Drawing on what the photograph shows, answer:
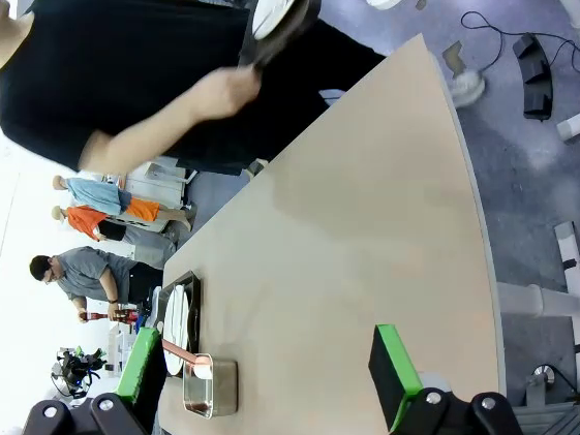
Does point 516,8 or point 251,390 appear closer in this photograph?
point 251,390

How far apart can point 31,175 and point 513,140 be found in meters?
6.03

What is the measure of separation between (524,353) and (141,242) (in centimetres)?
527.9

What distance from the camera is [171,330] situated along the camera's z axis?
1039 millimetres

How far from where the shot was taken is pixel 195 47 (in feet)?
2.15

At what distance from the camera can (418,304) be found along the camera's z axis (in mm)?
357

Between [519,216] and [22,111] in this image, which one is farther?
[519,216]

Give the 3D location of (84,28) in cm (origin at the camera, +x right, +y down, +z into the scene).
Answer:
(-37.5, -35.6, 56.1)

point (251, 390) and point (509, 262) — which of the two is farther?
point (509, 262)

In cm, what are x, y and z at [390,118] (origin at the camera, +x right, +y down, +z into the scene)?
(12.4, -12.4, 44.5)

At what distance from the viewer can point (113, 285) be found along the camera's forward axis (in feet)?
8.35

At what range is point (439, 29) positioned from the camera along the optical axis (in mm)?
1470

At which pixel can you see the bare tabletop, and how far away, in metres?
[358,240], 0.457 metres

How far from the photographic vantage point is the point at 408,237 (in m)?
0.39

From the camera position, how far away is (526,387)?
2.937 feet

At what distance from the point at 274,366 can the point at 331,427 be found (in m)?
0.16

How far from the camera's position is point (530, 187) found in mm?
1052

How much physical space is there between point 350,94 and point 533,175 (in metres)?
0.88
